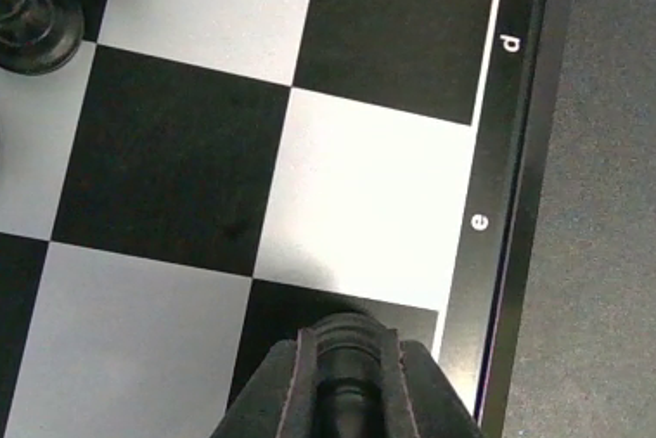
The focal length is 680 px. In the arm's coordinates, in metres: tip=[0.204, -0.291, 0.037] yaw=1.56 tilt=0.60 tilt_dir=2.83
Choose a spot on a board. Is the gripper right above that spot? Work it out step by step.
Board: at (281, 139)
Going straight down, the gripper lands at: (350, 377)
Error right in the picture ≈ -0.009 m
Error up in the picture ≈ 0.036 m
Picture right, in the arm's axes = (cos(yaw), sin(yaw)) = (cos(1.56), sin(1.56)) = (0.011, 1.000)
Picture up, in the arm's axes = (-sin(yaw), cos(yaw)) = (-1.000, 0.011)
Move = error right * picture right + error up * picture up = -0.009 * (0.011, 1.000) + 0.036 * (-1.000, 0.011) = (-0.036, -0.009) m
New position = tip + move = (0.204, -0.291) + (-0.036, -0.009) = (0.168, -0.300) m
Distance to move = sqrt((-0.036)^2 + (-0.009)^2) = 0.037 m
Lined up (within 0.02 m)? 0.037 >= 0.02, so no
